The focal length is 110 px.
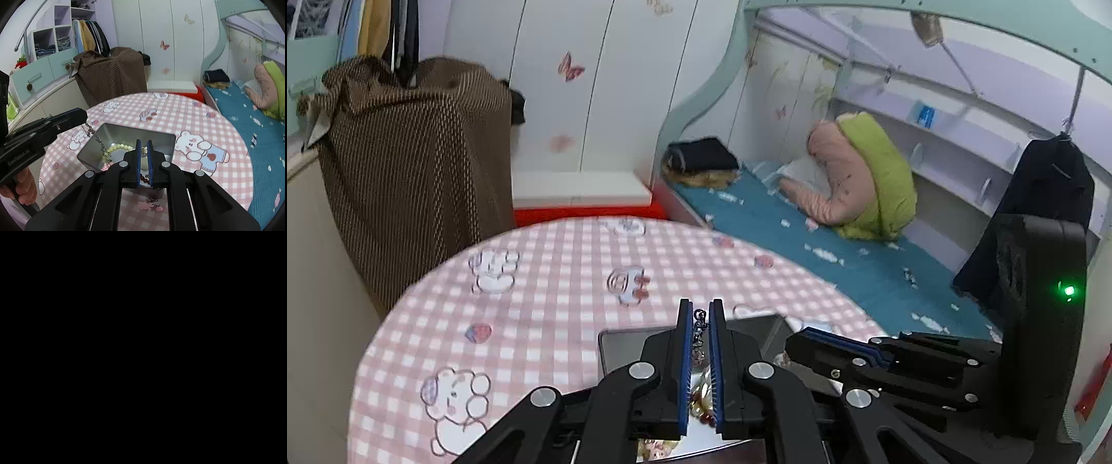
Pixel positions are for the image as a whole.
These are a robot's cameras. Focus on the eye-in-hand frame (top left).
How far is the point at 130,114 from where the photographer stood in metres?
0.34

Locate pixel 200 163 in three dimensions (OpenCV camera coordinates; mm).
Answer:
(115, 95, 181)

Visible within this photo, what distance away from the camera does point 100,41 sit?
1.04 meters

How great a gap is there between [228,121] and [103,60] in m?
0.85

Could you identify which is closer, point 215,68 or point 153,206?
point 153,206

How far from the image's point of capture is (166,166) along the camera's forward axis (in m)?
0.07

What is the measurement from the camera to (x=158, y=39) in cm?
112.2

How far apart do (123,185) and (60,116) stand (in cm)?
9.2

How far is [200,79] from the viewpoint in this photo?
4.265ft

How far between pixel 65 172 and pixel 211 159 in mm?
326

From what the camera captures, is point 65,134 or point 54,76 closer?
point 65,134

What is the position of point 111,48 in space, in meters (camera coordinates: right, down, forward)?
(-0.411, -0.890, 1.223)

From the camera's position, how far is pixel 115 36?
1.13 meters

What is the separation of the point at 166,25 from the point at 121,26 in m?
0.59

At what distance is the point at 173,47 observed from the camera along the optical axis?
1146 mm

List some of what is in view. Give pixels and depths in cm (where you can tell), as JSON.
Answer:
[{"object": "bunk bed", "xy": [240, 110]}, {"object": "pale bead bracelet", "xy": [121, 147]}, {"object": "chain", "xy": [94, 136]}, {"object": "small loose trinket", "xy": [153, 202], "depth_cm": 13.5}, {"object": "grey metal tin", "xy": [125, 133], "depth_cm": 20.9}, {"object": "pink checked table", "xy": [192, 117], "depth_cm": 29.5}]

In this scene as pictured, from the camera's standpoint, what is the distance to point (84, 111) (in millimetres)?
118

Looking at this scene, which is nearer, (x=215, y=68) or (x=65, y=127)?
(x=65, y=127)
